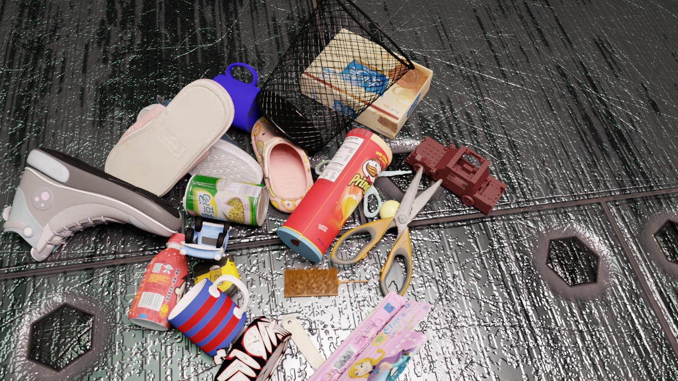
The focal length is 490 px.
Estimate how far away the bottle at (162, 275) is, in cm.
70.7
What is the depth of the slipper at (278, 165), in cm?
82.0
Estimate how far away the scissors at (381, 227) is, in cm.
76.7
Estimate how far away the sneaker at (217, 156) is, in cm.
82.1
